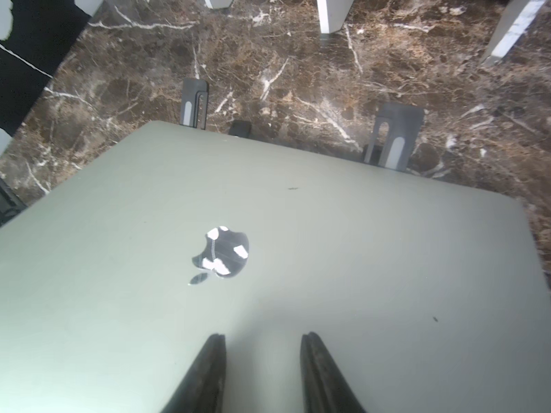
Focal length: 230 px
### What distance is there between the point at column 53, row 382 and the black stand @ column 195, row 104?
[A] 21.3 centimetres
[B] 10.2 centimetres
[A]

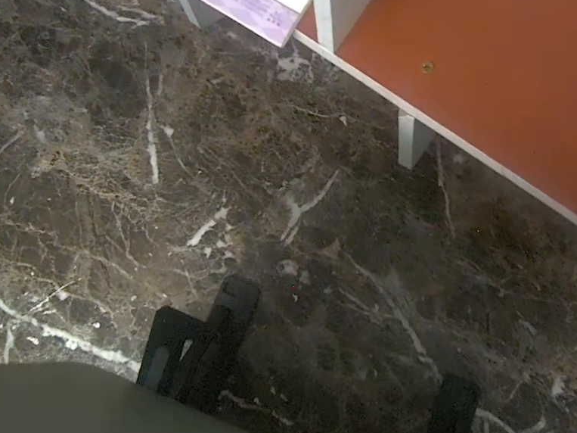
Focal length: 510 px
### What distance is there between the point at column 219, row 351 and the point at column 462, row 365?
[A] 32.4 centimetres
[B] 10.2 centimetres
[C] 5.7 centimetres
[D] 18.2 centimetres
[D]

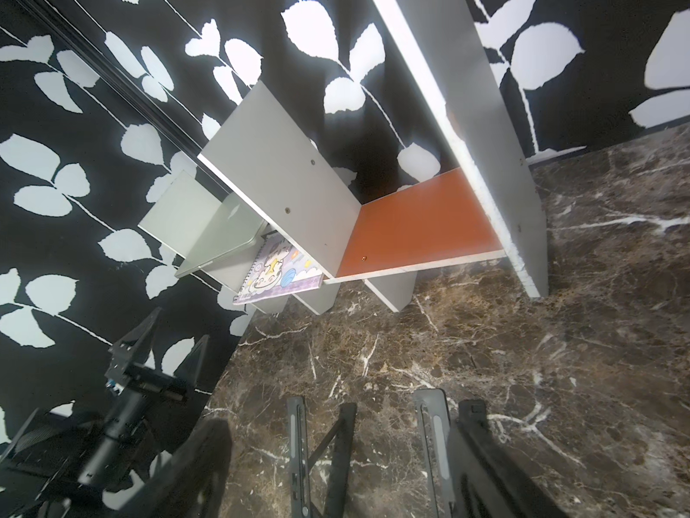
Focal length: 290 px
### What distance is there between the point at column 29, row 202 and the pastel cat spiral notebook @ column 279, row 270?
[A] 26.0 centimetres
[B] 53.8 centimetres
[B]

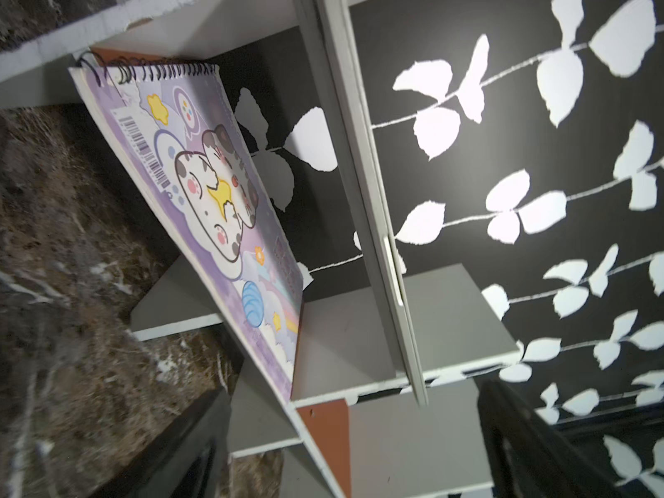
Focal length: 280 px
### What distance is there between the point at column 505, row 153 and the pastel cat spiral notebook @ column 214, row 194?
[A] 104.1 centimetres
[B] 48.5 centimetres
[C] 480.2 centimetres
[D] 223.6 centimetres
[B]

